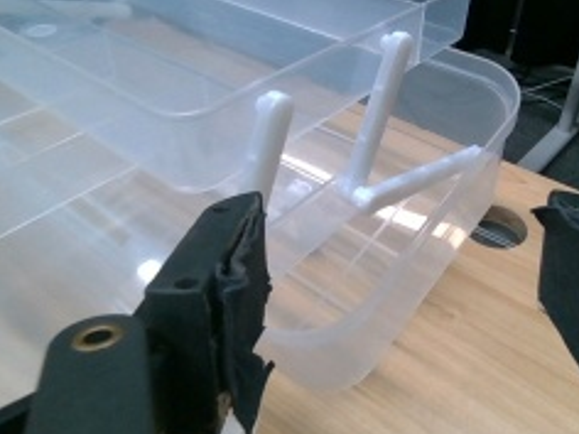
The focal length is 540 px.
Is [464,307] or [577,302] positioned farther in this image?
[464,307]

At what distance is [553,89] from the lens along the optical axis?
70.90 inches

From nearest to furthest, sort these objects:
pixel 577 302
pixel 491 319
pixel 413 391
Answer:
pixel 577 302, pixel 413 391, pixel 491 319

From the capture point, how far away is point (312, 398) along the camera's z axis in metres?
0.294

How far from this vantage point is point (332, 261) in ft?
1.202

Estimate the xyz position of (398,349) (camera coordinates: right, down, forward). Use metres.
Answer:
(0.065, 0.078, 0.312)

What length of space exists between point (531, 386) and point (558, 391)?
0.015 m

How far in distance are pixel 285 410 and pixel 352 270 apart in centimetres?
10.5

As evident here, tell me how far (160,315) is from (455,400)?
255mm

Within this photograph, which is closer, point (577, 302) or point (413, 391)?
point (577, 302)

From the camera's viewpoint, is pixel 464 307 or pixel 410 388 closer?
pixel 410 388

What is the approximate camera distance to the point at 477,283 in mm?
346

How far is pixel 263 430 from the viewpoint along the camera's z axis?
0.283 meters

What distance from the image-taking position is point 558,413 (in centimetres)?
27.5

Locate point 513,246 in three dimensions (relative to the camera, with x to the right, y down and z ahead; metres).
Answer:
(0.163, 0.022, 0.371)

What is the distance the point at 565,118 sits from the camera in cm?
156.3

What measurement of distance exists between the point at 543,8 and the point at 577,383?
6.185 feet

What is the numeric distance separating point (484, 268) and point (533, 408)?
4.06 inches

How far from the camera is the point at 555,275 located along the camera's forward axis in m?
0.089

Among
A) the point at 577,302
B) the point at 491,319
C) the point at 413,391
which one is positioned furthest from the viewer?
the point at 491,319

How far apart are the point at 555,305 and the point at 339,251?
281mm

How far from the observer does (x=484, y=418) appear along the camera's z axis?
0.907 ft

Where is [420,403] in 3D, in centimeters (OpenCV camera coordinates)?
(7.2, 10.1, 28.7)
